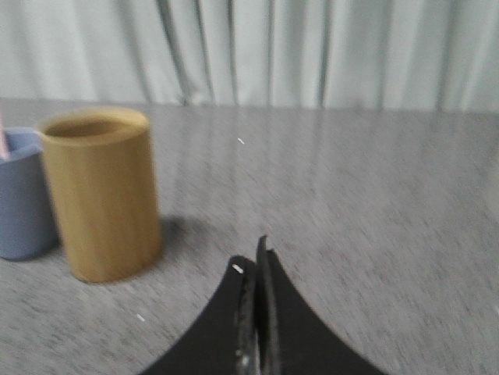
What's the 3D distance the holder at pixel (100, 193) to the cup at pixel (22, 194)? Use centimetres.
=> about 8.7 cm
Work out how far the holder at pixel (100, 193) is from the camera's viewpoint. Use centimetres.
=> about 28.2 cm
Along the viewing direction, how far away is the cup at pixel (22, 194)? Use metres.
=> about 0.320 m
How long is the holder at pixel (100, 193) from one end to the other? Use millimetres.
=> about 147 mm
